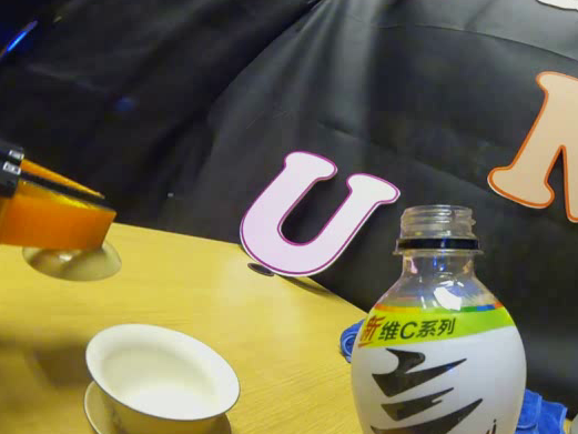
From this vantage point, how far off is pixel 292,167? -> Close to 92.1 cm.
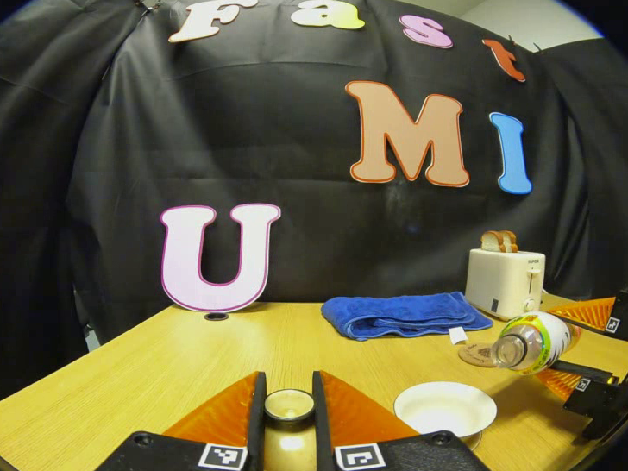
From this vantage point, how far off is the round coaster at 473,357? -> Close to 33.4 cm.
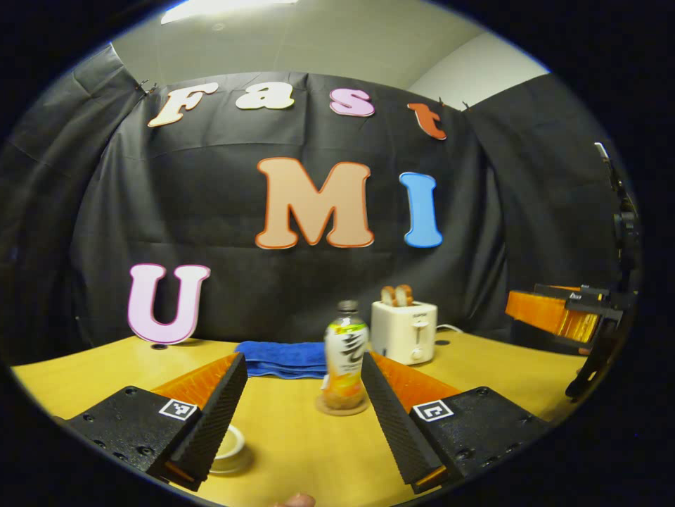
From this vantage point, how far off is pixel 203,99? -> Close to 64.3 cm.
